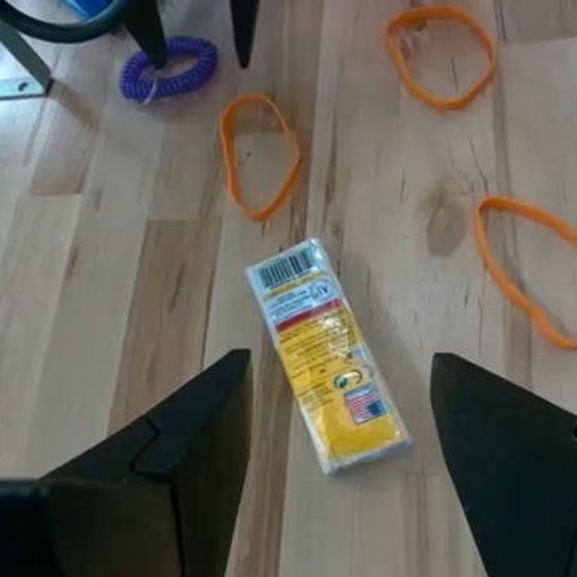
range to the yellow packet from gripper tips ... 11 centimeters
